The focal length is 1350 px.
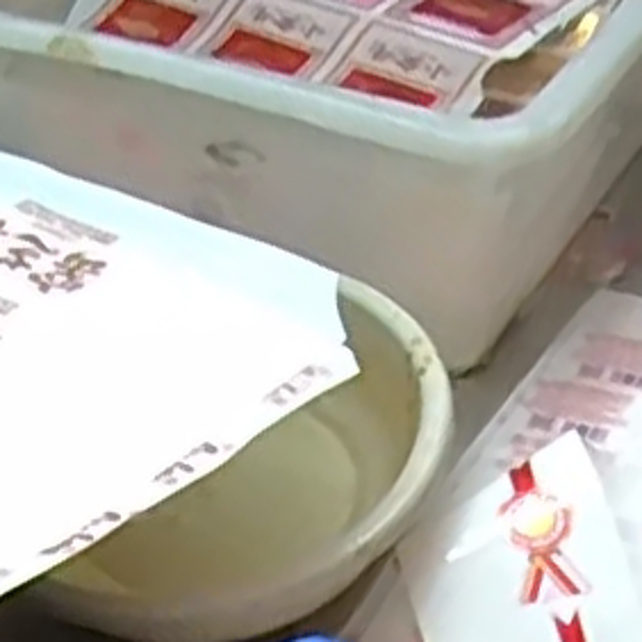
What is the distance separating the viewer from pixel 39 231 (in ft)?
1.659

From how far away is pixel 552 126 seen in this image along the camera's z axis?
0.518 meters

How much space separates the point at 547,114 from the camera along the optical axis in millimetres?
521

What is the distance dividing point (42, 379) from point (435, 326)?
23.7cm

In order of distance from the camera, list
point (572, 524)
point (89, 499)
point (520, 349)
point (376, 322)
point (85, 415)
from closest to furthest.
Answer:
point (89, 499) → point (85, 415) → point (572, 524) → point (376, 322) → point (520, 349)

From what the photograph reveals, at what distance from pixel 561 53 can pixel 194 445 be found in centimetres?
36.6

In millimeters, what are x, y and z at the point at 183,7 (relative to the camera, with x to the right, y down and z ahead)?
(-74, -167, 733)

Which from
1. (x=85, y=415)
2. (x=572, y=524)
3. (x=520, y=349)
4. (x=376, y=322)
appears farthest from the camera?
(x=520, y=349)

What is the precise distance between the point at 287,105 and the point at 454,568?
0.640 feet

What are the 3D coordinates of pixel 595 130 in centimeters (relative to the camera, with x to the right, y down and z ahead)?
(13.5, -9.3, 67.5)

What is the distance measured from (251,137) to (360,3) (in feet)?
0.557

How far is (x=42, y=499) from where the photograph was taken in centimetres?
37.9

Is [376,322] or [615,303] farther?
[615,303]

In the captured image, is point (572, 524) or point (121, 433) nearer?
point (121, 433)

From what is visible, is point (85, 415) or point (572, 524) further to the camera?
point (572, 524)

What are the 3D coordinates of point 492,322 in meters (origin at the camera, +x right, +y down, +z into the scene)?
(0.080, 0.001, 0.630)

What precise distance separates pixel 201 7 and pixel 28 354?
336 mm

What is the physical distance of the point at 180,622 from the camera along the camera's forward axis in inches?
18.15

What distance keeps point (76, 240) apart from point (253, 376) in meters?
0.107

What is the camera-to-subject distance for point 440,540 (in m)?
0.505

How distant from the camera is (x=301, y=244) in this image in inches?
24.04

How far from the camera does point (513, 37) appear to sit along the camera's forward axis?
2.256ft

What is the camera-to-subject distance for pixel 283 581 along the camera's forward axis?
45.7 centimetres
